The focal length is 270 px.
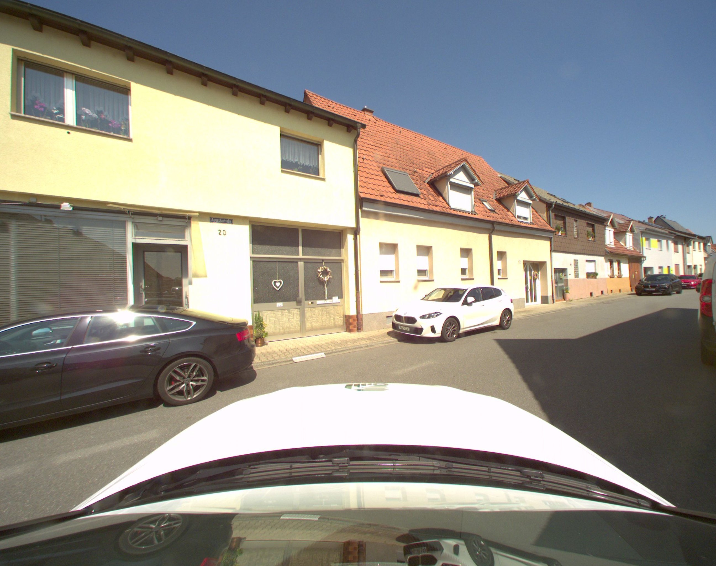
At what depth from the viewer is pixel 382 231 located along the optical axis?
363 inches

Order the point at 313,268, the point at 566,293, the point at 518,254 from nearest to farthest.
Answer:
1. the point at 313,268
2. the point at 518,254
3. the point at 566,293

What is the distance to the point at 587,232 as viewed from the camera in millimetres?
19029

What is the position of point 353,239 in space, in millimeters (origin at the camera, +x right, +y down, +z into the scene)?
(-292, -1347, 8659)

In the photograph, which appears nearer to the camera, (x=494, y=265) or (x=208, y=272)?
(x=208, y=272)

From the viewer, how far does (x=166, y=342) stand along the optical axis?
3607 mm

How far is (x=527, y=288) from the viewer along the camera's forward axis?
49.6 ft

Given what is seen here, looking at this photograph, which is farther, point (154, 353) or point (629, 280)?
point (629, 280)

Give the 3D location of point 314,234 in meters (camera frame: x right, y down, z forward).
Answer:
(-1.49, -1.43, 8.27)

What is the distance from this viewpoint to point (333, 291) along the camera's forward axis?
8607 mm

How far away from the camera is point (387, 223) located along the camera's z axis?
369 inches

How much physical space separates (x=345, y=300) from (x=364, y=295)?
0.64 metres

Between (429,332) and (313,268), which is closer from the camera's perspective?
(429,332)

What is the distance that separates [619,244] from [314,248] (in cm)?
2935

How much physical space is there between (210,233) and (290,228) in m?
2.13

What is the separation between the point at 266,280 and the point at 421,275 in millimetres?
5968

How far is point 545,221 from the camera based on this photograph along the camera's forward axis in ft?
52.4

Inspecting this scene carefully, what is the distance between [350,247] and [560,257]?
15074mm

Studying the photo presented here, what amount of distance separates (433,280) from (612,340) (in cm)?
542

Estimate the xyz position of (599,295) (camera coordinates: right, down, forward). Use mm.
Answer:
(17668, 995, 20030)

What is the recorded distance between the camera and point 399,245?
377 inches

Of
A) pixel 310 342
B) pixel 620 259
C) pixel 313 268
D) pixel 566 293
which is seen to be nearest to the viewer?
pixel 310 342

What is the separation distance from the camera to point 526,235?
14336 mm
